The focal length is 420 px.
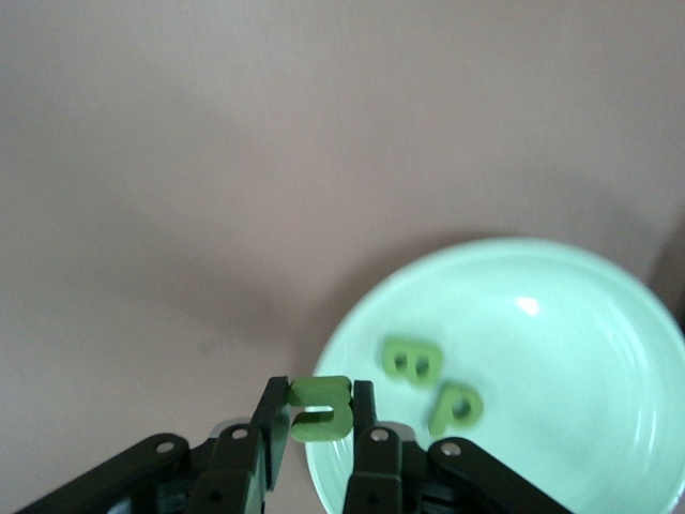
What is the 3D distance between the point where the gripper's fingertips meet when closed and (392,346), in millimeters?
66

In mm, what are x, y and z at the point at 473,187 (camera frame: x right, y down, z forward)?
(66, -38, 215)

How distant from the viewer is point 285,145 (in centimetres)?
21.3

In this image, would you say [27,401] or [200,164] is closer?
[200,164]

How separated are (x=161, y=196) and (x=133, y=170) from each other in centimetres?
1.9

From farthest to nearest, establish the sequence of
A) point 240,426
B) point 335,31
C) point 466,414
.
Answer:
point 466,414 → point 335,31 → point 240,426

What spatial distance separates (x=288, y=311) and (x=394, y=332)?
0.06 meters

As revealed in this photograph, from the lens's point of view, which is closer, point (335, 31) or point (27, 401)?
point (335, 31)

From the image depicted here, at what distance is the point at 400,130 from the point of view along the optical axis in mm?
211

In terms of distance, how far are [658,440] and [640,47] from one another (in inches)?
7.81

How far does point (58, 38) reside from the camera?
207 millimetres

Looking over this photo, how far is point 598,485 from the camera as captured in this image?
22.8cm

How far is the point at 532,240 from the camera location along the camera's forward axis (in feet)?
0.72

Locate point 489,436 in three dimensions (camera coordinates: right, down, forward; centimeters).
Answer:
(8.1, 9.8, 23.2)

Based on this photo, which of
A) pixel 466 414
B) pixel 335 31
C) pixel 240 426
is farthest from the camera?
pixel 466 414

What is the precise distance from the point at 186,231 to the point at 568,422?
0.23 m

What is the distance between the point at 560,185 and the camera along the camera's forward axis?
0.21 metres

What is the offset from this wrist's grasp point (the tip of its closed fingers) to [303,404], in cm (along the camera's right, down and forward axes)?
(-0.5, -1.1, -1.6)

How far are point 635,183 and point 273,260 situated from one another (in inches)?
7.59

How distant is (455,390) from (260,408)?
0.12m

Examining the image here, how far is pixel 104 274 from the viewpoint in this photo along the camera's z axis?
22.6 cm

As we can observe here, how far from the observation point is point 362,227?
0.22 meters

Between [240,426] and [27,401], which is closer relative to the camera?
[240,426]

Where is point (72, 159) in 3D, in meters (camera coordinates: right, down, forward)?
(-0.144, -0.054, 0.216)

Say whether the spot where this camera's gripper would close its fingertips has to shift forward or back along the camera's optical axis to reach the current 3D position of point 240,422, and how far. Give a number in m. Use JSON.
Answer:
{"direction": "back", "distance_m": 0.037}

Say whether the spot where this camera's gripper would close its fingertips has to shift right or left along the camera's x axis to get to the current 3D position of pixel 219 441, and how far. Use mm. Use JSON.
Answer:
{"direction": "left", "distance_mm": 25}

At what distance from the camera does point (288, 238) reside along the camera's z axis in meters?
0.22
